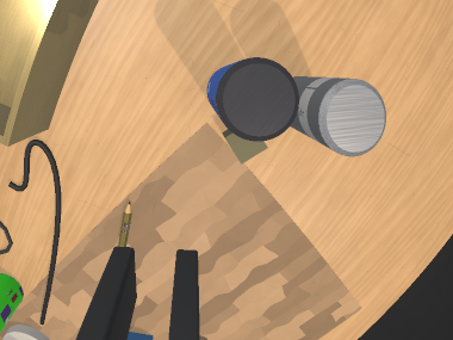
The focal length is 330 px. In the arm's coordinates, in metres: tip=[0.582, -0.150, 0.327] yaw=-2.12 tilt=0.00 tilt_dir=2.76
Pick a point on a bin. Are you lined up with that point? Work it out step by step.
Bin: pixel (2, 26)
Going straight down, the gripper lands at: (180, 139)
Error right in the picture ≈ -0.198 m
Error up in the picture ≈ 0.130 m
Picture right, in the arm's axes = (cos(yaw), sin(yaw)) = (cos(-2.12), sin(-2.12)) = (-0.522, -0.853)
Picture up, in the arm's axes = (-sin(yaw), cos(yaw)) = (0.853, -0.522)
Move = error right × picture right + error up × picture up = -0.198 × (-0.522, -0.853) + 0.130 × (0.853, -0.522) = (0.214, 0.101) m
New position = tip + move = (0.582, -0.150) + (0.214, 0.101) = (0.796, -0.049) m
Length of the move = √(0.214² + 0.101²) = 0.237 m
Lined up (within 0.02 m)? 0.237 ≥ 0.02, so no
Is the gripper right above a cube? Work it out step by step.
Cube: pixel (243, 146)
Going straight down, the gripper lands at: (180, 139)
Error right in the picture ≈ 0.060 m
Error up in the picture ≈ 0.002 m
Picture right, in the arm's axes = (cos(yaw), sin(yaw)) = (cos(-2.12), sin(-2.12)) = (-0.522, -0.853)
Picture up, in the arm's axes = (-sin(yaw), cos(yaw)) = (0.853, -0.522)
Move = error right × picture right + error up × picture up = 0.060 × (-0.522, -0.853) + 0.002 × (0.853, -0.522) = (-0.030, -0.052) m
New position = tip + move = (0.582, -0.150) + (-0.030, -0.052) = (0.552, -0.202) m
Length of the move = √((-0.030)² + (-0.052)²) = 0.060 m
Lined up (within 0.02 m)? 0.060 ≥ 0.02, so no
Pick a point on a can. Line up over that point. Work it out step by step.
Can: pixel (254, 98)
Going straight down, the gripper lands at: (180, 139)
Error right in the picture ≈ 0.048 m
Error up in the picture ≈ 0.053 m
Picture right, in the arm's axes = (cos(yaw), sin(yaw)) = (cos(-2.12), sin(-2.12)) = (-0.522, -0.853)
Picture up, in the arm's axes = (-sin(yaw), cos(yaw)) = (0.853, -0.522)
Move = error right × picture right + error up × picture up = 0.048 × (-0.522, -0.853) + 0.053 × (0.853, -0.522) = (0.020, -0.069) m
New position = tip + move = (0.582, -0.150) + (0.020, -0.069) = (0.602, -0.219) m
Length of the move = √(0.020² + (-0.069)²) = 0.072 m
Lined up to begin with (within 0.02 m)? 0.072 ≥ 0.02, so no
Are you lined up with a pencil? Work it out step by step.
Pencil: pixel (125, 226)
Going straight down, the gripper lands at: (180, 139)
Error right in the picture ≈ -0.058 m
Error up in the picture ≈ -0.097 m
Picture right, in the arm's axes = (cos(yaw), sin(yaw)) = (cos(-2.12), sin(-2.12)) = (-0.522, -0.853)
Picture up, in the arm's axes = (-sin(yaw), cos(yaw)) = (0.853, -0.522)
Move = error right × picture right + error up × picture up = -0.058 × (-0.522, -0.853) + (-0.097) × (0.853, -0.522) = (-0.052, 0.100) m
New position = tip + move = (0.582, -0.150) + (-0.052, 0.100) = (0.530, -0.050) m
Length of the move = √((-0.052)² + 0.100²) = 0.113 m
Lined up (within 0.02 m)? 0.113 ≥ 0.02, so no
